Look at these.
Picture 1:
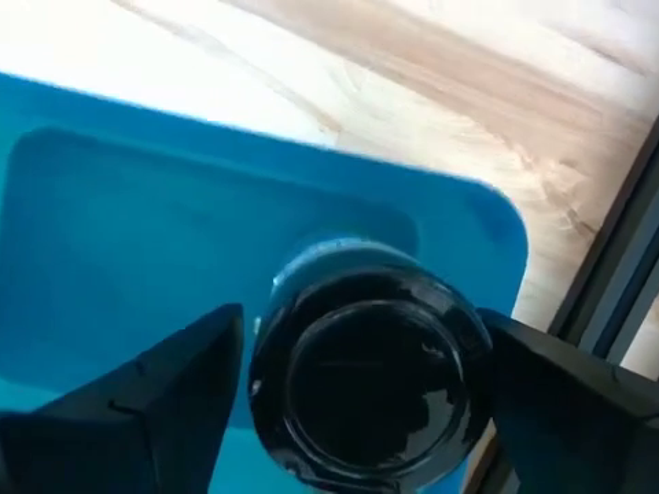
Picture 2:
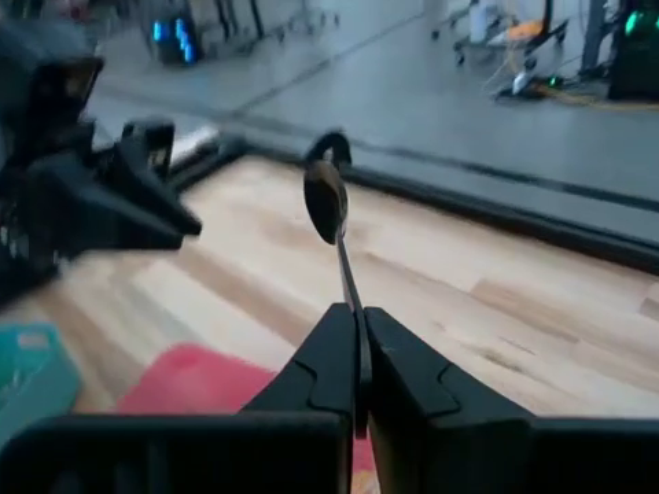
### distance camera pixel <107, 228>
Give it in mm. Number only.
243

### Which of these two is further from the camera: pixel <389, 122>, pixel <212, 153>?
pixel <389, 122>

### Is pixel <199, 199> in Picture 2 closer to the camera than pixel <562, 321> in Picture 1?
nope

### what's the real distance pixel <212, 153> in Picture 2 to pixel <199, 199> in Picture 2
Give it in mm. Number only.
115

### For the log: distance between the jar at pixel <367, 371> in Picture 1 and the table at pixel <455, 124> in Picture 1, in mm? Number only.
132

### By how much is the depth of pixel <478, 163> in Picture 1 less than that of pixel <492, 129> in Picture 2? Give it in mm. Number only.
2376

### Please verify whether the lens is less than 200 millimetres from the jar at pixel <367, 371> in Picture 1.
yep

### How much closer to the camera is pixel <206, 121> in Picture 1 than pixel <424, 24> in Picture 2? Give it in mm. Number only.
4180

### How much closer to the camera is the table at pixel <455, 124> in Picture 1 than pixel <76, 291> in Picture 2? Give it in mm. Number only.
322

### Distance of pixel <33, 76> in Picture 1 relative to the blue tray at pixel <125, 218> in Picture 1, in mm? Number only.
64

